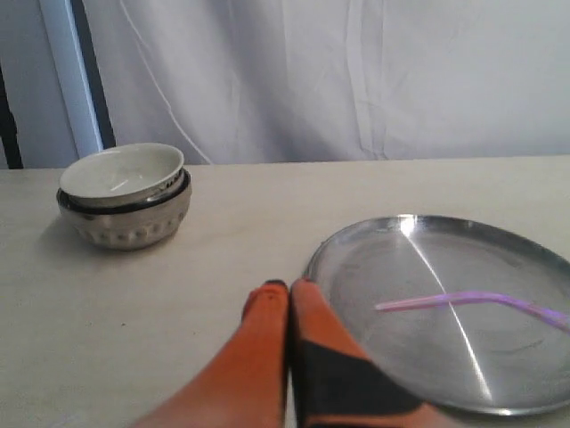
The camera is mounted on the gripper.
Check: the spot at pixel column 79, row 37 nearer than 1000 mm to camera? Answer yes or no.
Yes
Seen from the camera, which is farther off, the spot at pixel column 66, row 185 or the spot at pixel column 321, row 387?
It's the spot at pixel column 66, row 185.
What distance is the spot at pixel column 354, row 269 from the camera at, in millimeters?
448 mm or so.
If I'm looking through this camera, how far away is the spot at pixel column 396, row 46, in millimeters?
694 mm, roughly.
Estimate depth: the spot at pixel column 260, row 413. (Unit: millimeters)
61 mm or so.
